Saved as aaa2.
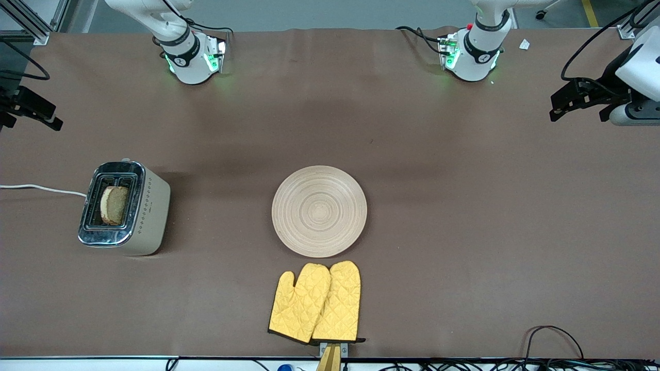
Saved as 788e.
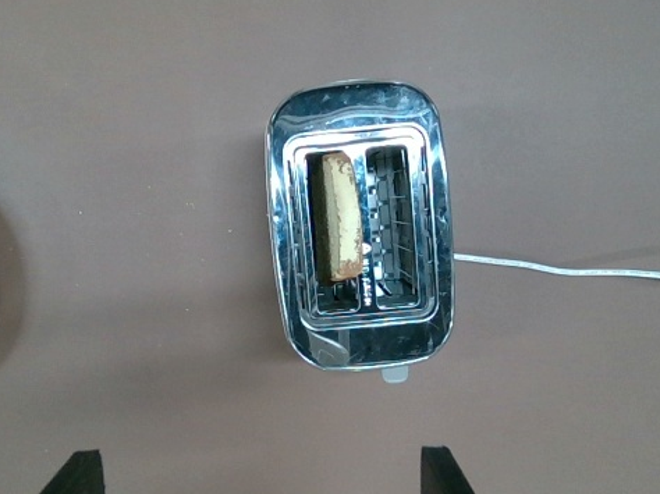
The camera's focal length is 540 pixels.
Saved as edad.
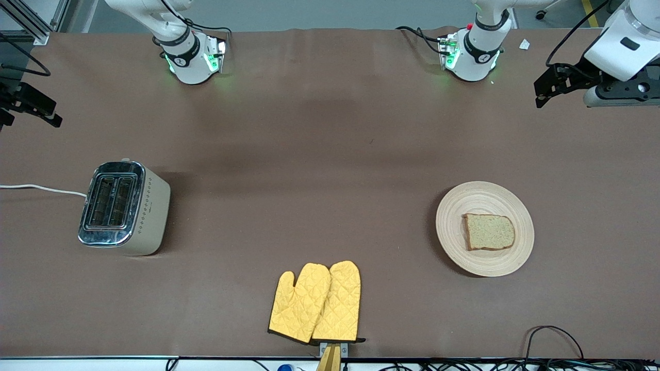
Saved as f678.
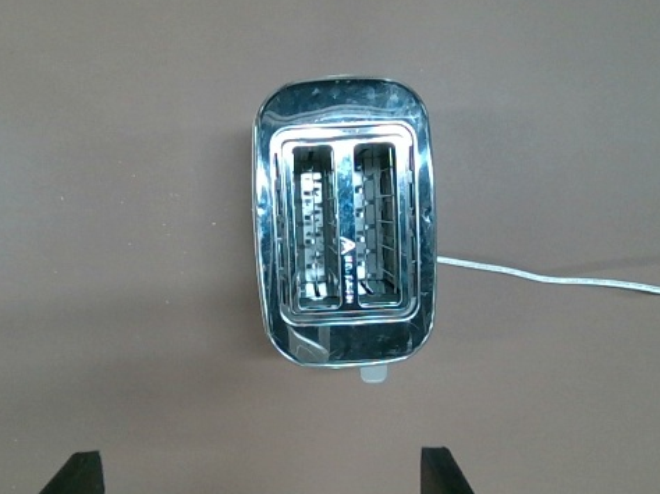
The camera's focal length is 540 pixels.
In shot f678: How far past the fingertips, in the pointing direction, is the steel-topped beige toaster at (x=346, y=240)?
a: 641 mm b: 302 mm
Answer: b
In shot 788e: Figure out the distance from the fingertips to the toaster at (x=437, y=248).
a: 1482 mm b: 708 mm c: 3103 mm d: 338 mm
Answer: d
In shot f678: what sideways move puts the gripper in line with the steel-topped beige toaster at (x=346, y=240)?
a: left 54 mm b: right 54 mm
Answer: b
